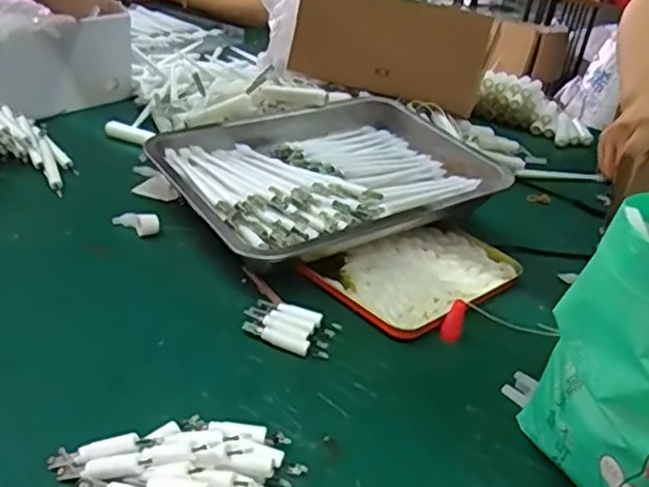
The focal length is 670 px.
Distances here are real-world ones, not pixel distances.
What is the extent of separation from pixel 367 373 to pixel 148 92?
62.7 cm

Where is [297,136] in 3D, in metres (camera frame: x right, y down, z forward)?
(-0.035, -0.138, 0.868)

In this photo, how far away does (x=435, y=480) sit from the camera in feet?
1.55

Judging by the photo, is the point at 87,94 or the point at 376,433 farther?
the point at 87,94

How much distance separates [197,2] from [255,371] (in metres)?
1.15

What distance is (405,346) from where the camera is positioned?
1.974 ft

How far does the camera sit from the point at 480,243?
2.493 ft

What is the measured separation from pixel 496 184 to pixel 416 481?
400 millimetres

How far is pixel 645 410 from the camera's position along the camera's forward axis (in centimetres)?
36.7

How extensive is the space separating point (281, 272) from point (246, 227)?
5.5 centimetres

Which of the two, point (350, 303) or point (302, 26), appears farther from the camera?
point (302, 26)

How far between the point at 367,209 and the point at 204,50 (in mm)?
672

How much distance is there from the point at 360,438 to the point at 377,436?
13 mm

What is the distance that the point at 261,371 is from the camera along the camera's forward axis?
54.9 cm

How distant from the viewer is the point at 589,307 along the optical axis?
1.316 ft

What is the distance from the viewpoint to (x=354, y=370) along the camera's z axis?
0.56 m

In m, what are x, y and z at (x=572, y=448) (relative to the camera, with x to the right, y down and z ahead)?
(0.166, 0.138, 0.452)

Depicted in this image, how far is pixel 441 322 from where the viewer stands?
61.6cm

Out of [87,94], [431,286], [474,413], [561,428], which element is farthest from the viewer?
[87,94]

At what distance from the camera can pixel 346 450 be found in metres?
0.49

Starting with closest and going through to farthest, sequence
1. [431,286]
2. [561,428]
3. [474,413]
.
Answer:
[561,428]
[474,413]
[431,286]

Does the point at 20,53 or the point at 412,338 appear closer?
the point at 412,338

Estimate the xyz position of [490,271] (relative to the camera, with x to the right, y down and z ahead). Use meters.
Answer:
(0.175, 0.030, 0.709)
